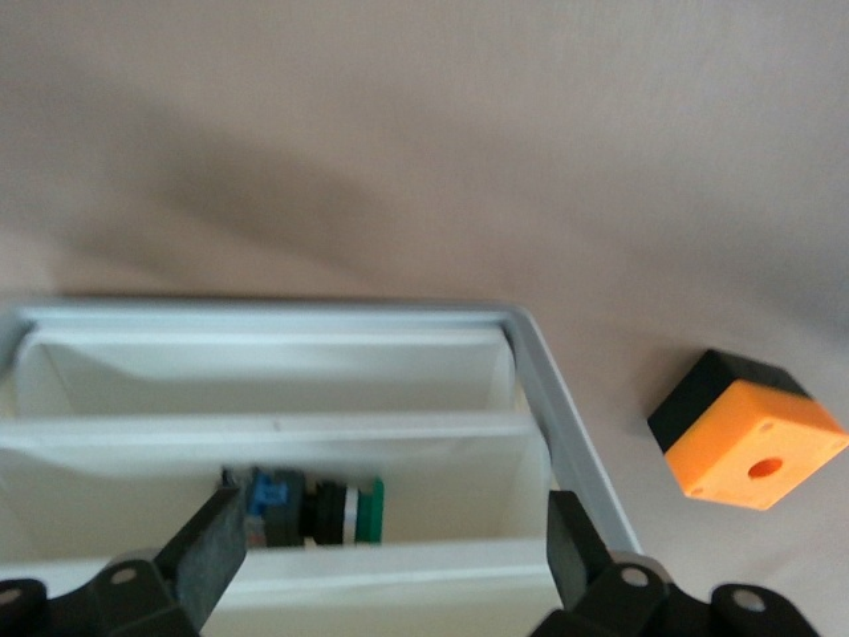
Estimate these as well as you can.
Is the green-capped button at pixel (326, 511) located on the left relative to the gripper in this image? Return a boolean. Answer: true
